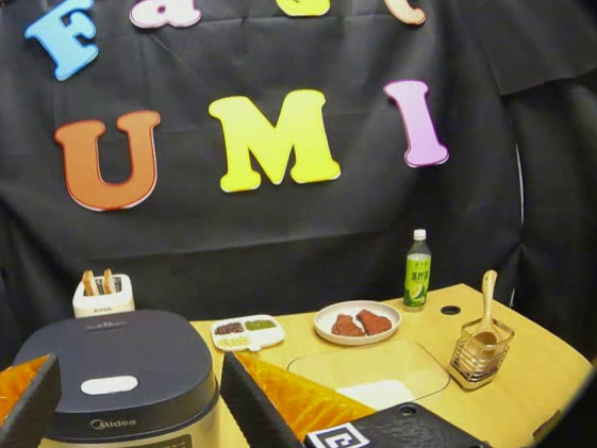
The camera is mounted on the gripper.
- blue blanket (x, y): No blue blanket in this image
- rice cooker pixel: 119,392
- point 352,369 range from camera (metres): 0.546
